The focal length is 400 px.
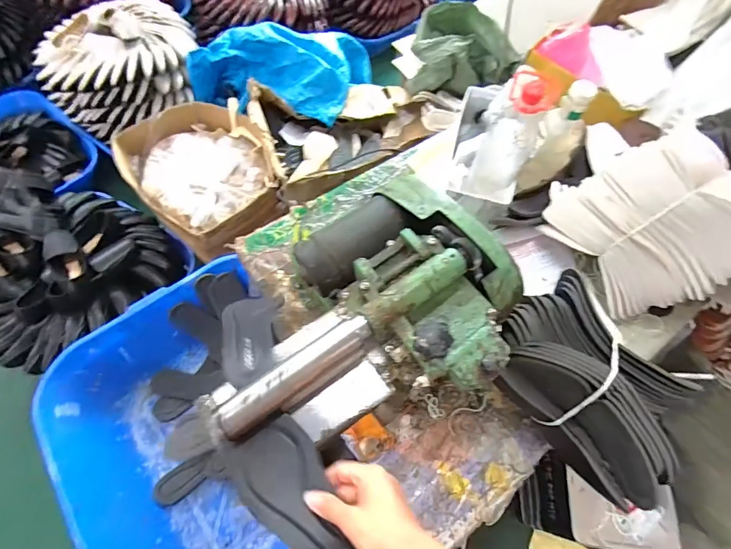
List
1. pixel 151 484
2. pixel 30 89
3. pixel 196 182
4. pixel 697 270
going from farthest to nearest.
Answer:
1. pixel 30 89
2. pixel 196 182
3. pixel 151 484
4. pixel 697 270

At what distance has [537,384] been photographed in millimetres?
544

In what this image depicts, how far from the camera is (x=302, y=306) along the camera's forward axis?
71.2 cm

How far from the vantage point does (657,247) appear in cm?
63.7

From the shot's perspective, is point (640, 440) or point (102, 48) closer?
point (640, 440)

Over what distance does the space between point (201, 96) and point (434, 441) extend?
143.3cm

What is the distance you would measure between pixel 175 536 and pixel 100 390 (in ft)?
1.05

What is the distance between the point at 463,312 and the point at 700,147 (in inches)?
17.91

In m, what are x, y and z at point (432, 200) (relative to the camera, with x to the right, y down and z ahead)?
(0.091, -0.100, 0.544)

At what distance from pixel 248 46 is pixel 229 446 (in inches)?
49.74

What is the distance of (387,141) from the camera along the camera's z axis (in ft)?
4.50

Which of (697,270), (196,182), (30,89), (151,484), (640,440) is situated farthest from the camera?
(30,89)

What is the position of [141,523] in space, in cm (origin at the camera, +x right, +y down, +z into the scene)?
(-41.3, 45.8, 73.9)

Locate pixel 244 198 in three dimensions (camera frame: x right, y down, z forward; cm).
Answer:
(-36.1, -22.6, 119.4)

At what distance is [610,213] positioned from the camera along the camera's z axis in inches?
25.89

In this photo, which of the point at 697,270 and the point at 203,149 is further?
the point at 203,149

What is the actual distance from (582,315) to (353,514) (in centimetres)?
42.0

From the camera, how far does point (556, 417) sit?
53.2 centimetres

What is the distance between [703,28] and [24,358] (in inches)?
73.13

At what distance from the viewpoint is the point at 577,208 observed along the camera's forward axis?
0.69m

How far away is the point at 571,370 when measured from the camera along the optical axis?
0.51 m

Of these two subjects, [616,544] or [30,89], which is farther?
[30,89]

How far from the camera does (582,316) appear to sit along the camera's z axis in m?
0.57
